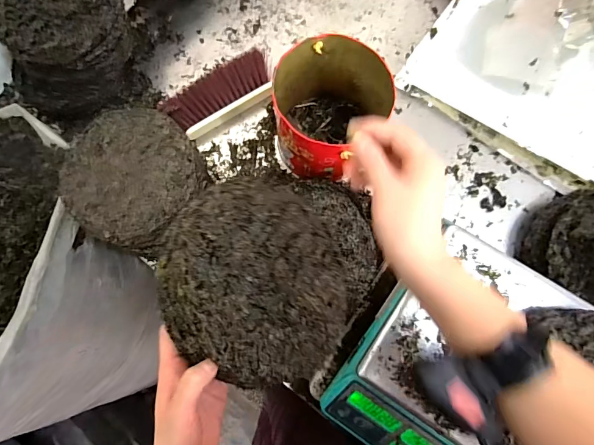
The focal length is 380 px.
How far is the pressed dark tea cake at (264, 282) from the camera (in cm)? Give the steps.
Edge pixels: (252, 178), (252, 388)
Real span ~ 20.9 cm
Span in the image = 388 - 178 = 210 px
Depth = focal length * real span / span in the image = 380 * 20.9 / 210 = 37.8 cm
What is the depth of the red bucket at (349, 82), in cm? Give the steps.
Edge pixels: (333, 33), (333, 179)
Real span ~ 23.4 cm
Span in the image = 179 - 33 = 146 px
Depth = focal length * real span / span in the image = 380 * 23.4 / 146 = 60.9 cm
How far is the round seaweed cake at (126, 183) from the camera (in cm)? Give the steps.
Edge pixels: (171, 117), (86, 234)
Real span ~ 20.9 cm
Span in the image = sqrt((171 - 86)**2 + (234 - 117)**2) = 145 px
Depth = focal length * real span / span in the image = 380 * 20.9 / 145 = 54.8 cm
